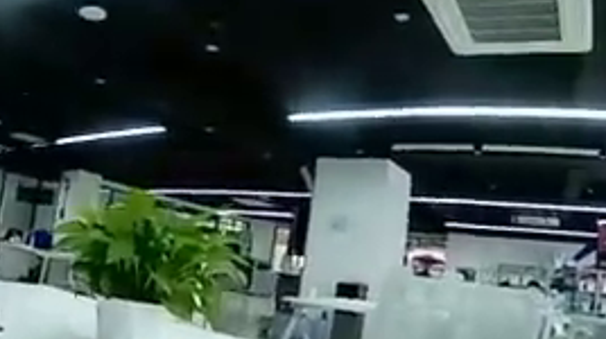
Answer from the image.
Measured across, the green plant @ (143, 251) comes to 17.2 cm.
